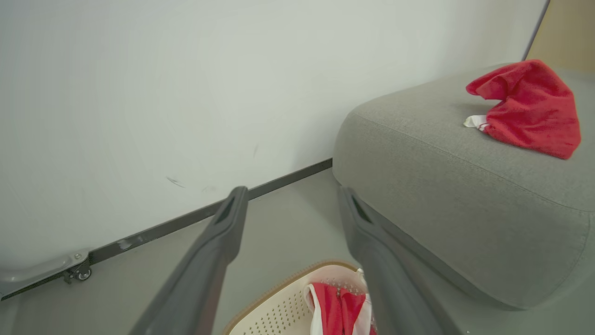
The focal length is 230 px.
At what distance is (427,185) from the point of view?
1.587ft

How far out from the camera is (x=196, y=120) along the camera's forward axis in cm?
65.0

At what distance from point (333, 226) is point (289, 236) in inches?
6.09

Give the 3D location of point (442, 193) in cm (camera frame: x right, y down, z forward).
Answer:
(29.8, 3.2, 46.0)

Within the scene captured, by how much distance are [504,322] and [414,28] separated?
1004mm

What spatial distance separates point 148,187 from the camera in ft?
2.211

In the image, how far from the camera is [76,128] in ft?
1.698

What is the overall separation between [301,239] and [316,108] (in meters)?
0.474

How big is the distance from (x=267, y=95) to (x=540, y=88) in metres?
0.644

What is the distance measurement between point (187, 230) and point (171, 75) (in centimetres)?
50.1

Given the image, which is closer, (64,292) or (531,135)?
(531,135)

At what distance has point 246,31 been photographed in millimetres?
601

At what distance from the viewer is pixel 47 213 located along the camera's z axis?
56.1 centimetres

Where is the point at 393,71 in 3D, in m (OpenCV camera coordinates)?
(0.399, -0.445, 0.934)

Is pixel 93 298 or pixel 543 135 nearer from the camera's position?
pixel 543 135

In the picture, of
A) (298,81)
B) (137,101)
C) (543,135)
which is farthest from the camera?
(298,81)

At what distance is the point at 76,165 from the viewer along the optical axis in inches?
21.67

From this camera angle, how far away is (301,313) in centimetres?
51.4

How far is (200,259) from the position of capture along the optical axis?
0.073 meters

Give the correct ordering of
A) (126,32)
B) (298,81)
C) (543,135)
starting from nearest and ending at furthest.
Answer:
(543,135) < (126,32) < (298,81)

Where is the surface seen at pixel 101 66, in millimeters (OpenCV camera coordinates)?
(-445, -252, 489)

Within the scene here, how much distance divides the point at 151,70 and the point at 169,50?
6.5 centimetres

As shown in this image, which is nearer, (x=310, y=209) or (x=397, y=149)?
(x=397, y=149)
